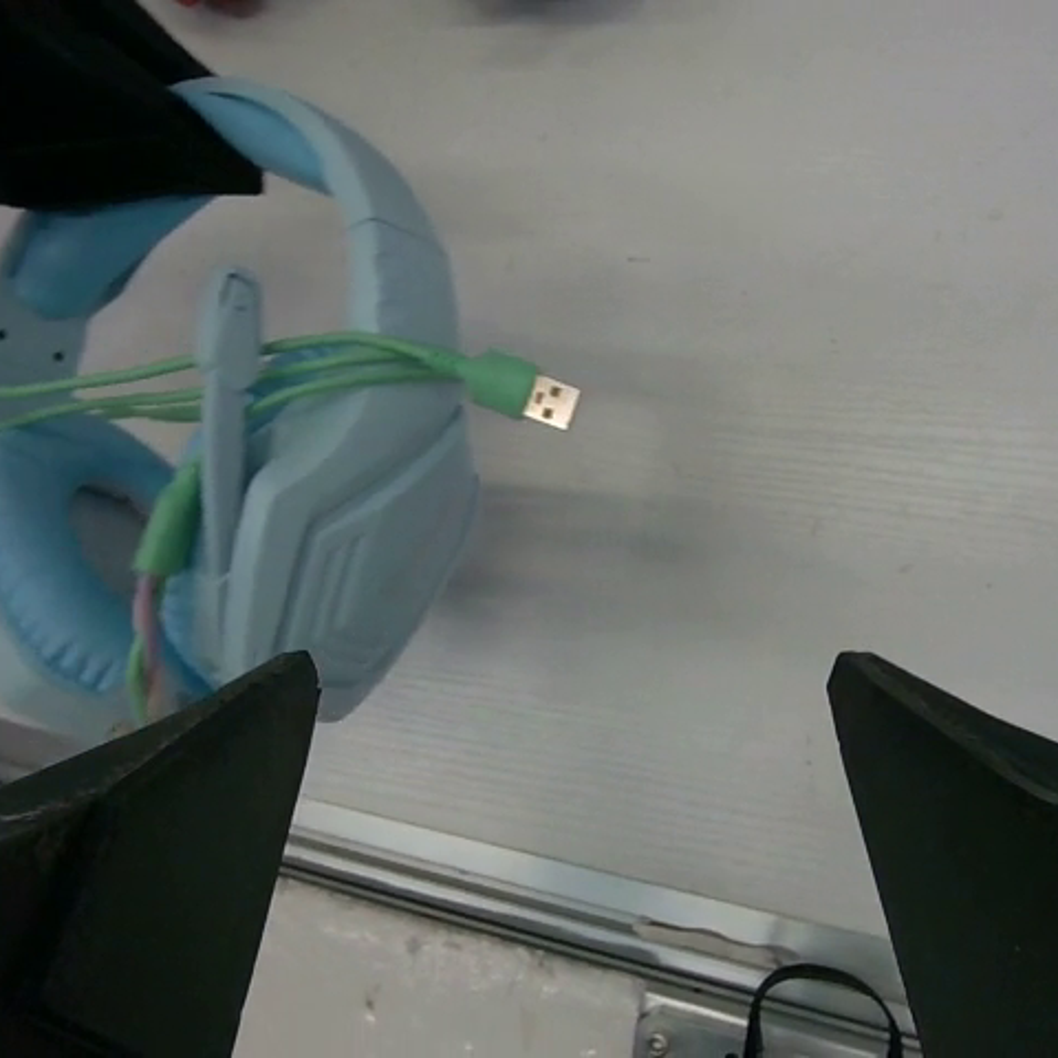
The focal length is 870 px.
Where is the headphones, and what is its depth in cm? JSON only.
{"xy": [93, 567], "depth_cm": 27.2}
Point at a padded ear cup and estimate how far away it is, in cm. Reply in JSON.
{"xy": [58, 605], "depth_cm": 25.3}
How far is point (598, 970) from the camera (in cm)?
36.4
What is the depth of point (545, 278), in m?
0.406
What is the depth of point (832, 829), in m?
0.347
